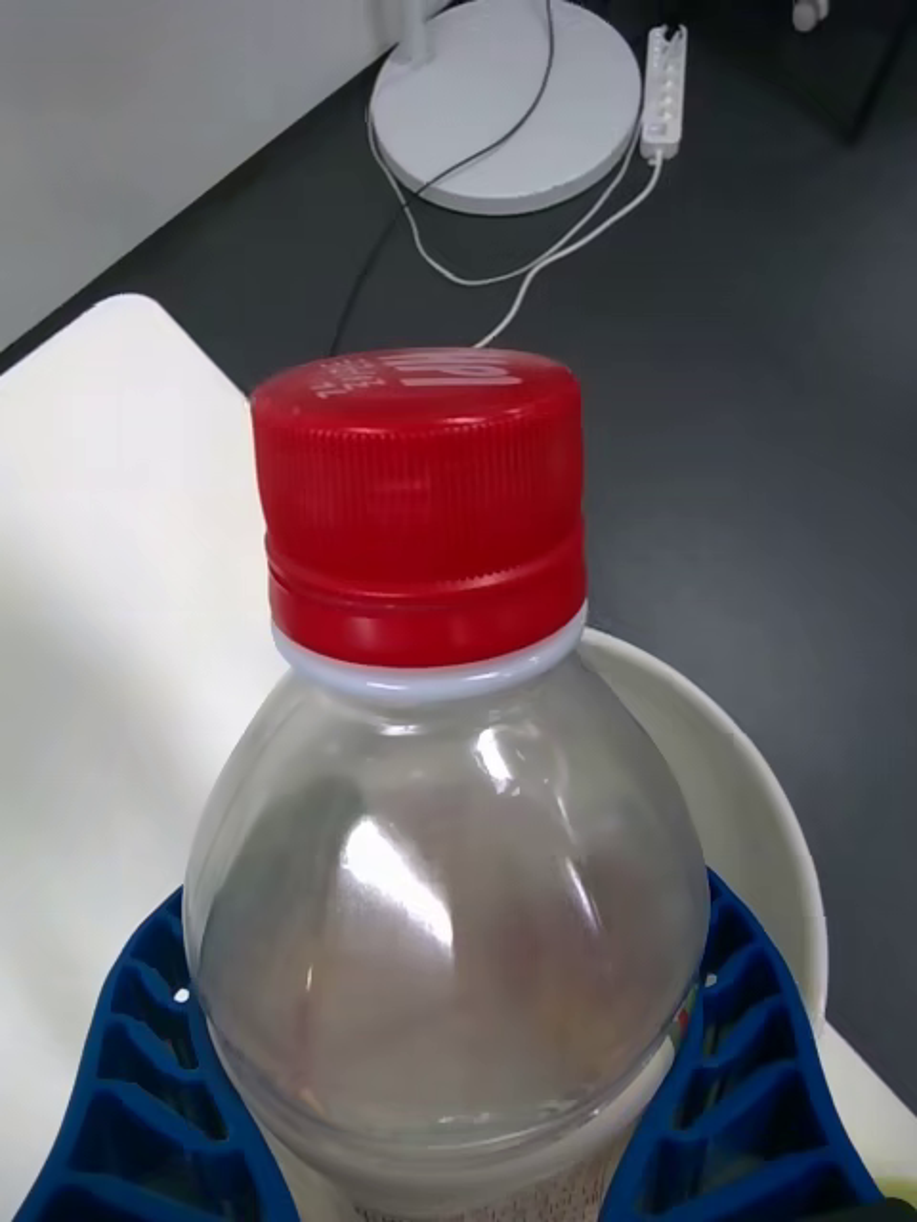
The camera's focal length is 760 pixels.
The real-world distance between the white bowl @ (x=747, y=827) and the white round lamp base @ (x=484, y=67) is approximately 188.0 centimetres.
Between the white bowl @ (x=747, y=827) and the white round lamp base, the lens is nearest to the white bowl.
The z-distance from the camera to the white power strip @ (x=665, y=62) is 157.2 centimetres.
